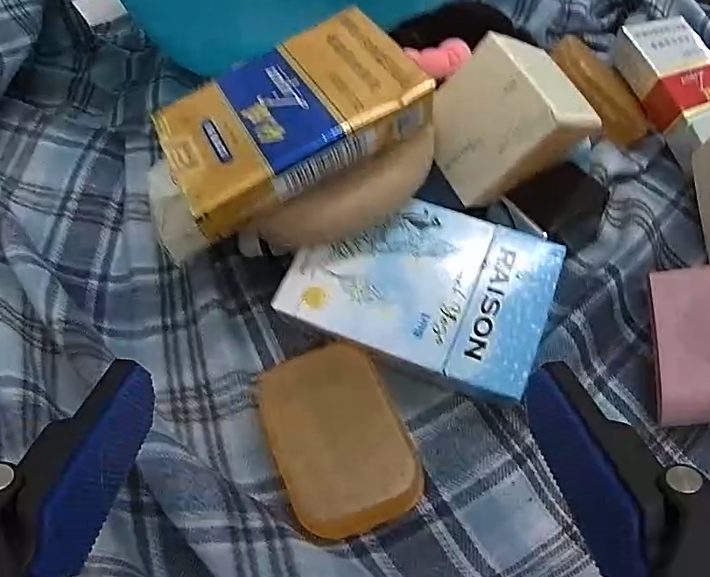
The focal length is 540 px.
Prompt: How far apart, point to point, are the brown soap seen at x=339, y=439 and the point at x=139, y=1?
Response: 22.7 cm

